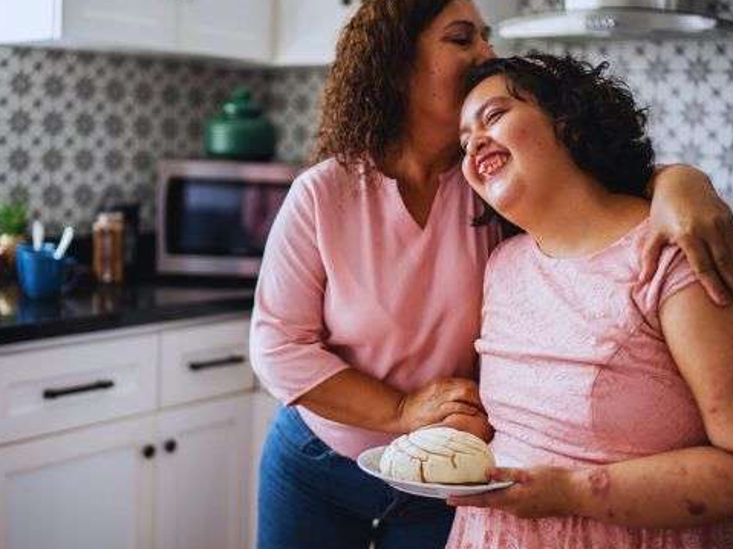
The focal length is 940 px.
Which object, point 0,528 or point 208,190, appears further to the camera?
point 208,190

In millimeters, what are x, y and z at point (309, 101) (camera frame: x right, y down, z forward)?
(-191, -583, 3156)

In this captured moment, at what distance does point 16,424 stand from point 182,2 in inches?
50.7

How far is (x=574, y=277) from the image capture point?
3.57 ft

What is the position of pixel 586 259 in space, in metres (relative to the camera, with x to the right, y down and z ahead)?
(0.25, -0.02, 1.08)

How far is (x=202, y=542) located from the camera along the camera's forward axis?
8.14 ft

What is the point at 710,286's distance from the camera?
3.09 feet

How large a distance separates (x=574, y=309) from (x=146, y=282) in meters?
1.81

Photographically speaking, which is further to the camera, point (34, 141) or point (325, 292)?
point (34, 141)

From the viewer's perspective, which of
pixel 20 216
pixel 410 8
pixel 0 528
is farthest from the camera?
pixel 20 216

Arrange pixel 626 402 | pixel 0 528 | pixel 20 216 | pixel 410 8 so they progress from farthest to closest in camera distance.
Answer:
pixel 20 216 → pixel 0 528 → pixel 410 8 → pixel 626 402

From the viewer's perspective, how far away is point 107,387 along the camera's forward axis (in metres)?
2.18

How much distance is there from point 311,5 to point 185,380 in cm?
119

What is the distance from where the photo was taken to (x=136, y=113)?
2958mm

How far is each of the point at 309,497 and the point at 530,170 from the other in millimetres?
660

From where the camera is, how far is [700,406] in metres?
0.97

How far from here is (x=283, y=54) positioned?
2.88 metres

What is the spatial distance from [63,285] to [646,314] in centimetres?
176

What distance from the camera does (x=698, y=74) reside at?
93.2 inches

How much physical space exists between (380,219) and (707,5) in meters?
1.36

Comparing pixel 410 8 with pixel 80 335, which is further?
pixel 80 335

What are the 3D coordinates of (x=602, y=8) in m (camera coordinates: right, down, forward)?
(0.52, -0.59, 2.08)

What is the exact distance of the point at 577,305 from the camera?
3.51ft
